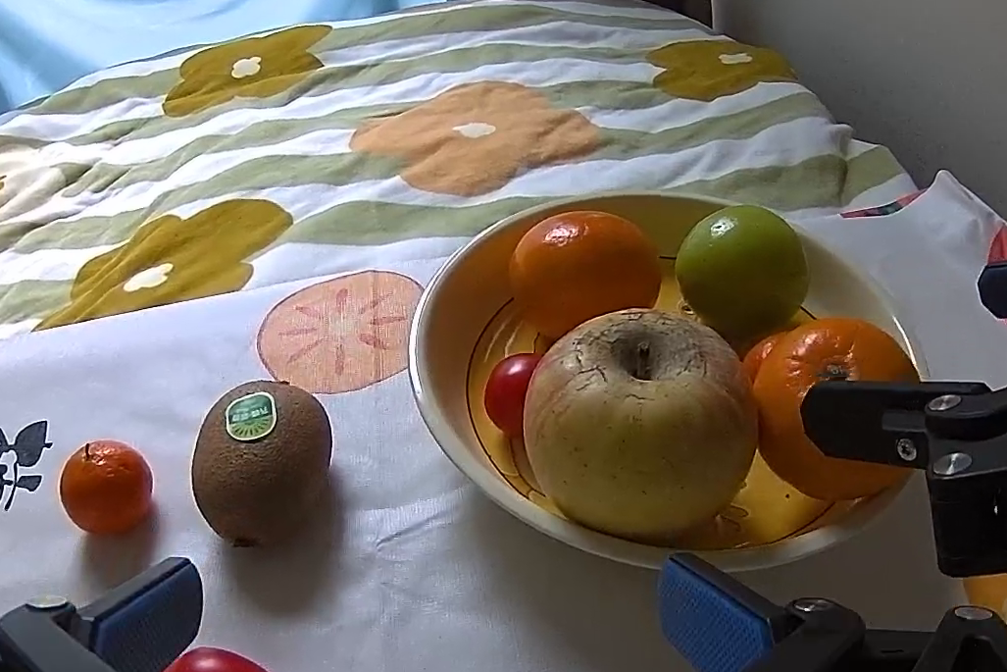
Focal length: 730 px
- Seen from the wrist camera, is moving the kiwi toward the bowl at pixel (466,322) a move to the right or to the left?
- right
- Is the apple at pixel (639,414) less than 12cm wide from edge to edge? Return a boolean.
- true
- Down or up in the picture: which way must the kiwi go to end up at the bowl at pixel (466,322)?
- up
